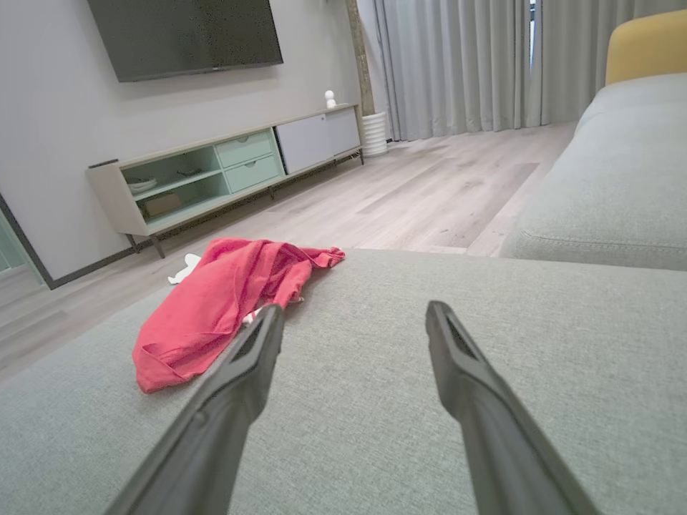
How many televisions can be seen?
Just one.
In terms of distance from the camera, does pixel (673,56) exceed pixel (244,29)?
no
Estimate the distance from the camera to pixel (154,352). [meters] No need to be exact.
0.3 metres
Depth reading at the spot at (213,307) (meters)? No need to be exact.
0.3 metres
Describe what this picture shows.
A gripper with two dark fingers is held over a grey fabric seat with a crumpled red cloth on it, in a living room with a wall-mounted TV, a long low cabinet and grey curtains.
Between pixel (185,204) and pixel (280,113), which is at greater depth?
pixel (280,113)
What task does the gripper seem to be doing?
It seems to be about to pick up or fold a piece of cloth lying on a sofa.
